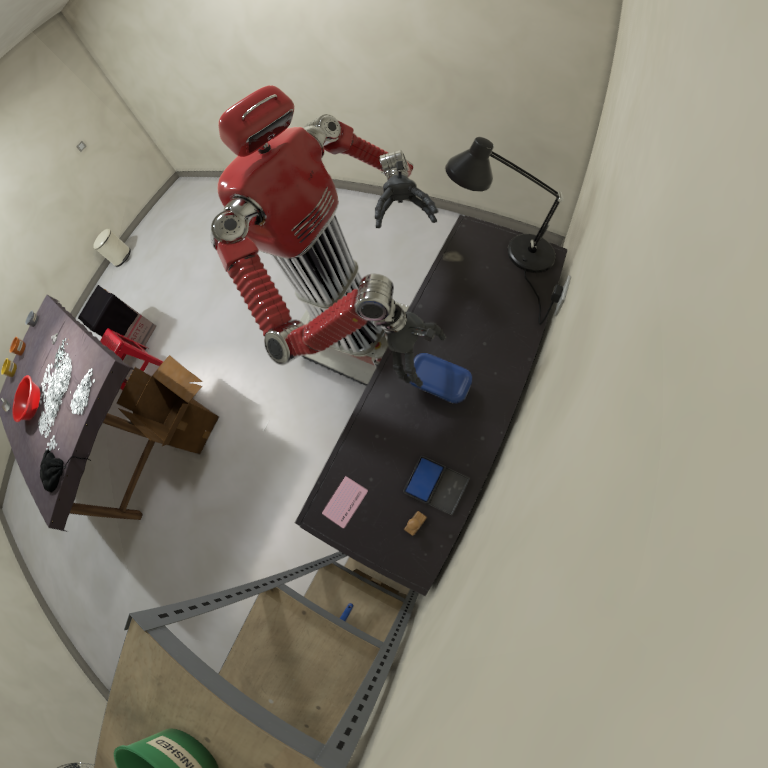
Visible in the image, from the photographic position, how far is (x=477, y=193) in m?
1.98

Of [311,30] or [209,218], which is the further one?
[209,218]

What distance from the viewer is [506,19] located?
2.824 feet

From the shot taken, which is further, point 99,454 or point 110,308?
point 99,454

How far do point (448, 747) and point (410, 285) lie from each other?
2.11 m

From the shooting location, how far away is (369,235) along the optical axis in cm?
227.4

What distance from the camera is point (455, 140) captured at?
1664 millimetres

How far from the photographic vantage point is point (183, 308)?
239.2 cm

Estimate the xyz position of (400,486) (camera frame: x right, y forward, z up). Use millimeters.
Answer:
(44, 929, -276)

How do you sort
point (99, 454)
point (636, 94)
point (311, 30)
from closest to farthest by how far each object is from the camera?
point (636, 94) → point (311, 30) → point (99, 454)

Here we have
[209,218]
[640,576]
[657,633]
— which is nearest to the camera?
[657,633]

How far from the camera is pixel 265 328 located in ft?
2.91

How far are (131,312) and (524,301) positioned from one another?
2551mm

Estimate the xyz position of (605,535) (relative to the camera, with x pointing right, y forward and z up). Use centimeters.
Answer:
(10.4, 13.4, -7.1)

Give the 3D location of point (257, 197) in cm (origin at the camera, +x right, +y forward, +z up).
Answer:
(-34.0, 82.5, 50.2)

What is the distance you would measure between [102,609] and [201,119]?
405.5 centimetres

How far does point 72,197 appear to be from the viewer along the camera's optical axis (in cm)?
218.1

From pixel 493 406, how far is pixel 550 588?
821 millimetres

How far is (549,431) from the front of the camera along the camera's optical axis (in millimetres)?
393

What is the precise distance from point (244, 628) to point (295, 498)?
1.07 meters

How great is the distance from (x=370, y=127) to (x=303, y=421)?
184.3 cm

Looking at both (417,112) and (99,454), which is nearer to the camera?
(417,112)

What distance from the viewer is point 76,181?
213.4cm
